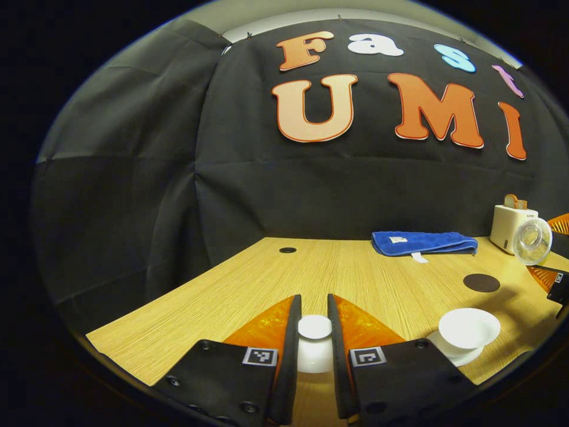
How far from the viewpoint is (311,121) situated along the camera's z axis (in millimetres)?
620

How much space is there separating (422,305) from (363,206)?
1.485ft

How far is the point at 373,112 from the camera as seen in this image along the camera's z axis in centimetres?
51.8

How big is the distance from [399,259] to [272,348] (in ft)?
1.748

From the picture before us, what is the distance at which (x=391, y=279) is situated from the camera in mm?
366

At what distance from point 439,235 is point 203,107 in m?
1.076

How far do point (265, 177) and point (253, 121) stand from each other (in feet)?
0.888

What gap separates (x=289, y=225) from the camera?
76.3 cm

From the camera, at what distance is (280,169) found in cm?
70.7

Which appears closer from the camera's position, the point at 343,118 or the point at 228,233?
the point at 343,118

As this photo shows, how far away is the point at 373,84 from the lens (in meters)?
0.478

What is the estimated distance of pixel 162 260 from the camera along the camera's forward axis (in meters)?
0.516

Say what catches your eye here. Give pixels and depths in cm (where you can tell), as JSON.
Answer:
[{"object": "cream toaster", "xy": [510, 229]}, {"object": "folded blue towel", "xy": [424, 243], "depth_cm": 48.0}, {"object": "white teacup lid", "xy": [314, 347], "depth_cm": 8.0}, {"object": "dark round coaster", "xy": [482, 283]}, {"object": "light wood-grain table", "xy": [347, 279], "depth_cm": 40.0}]

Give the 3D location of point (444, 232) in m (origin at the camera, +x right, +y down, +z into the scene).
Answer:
(0.587, 0.077, 0.515)

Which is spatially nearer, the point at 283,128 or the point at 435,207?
the point at 435,207

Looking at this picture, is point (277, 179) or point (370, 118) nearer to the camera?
point (370, 118)

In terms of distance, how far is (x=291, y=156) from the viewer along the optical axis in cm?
68.0

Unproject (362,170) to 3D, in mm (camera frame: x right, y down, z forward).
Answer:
(263, -170, 595)
